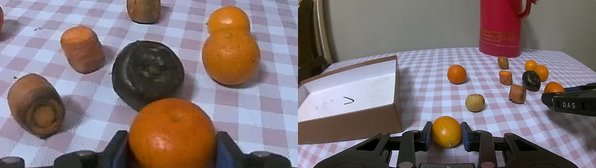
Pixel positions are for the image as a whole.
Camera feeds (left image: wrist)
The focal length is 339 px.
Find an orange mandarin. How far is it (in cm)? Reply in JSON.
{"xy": [172, 142], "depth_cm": 12.5}
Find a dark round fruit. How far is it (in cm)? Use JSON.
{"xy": [148, 71], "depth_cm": 19.3}
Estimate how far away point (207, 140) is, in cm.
13.0
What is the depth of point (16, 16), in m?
0.285
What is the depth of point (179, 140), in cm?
12.5
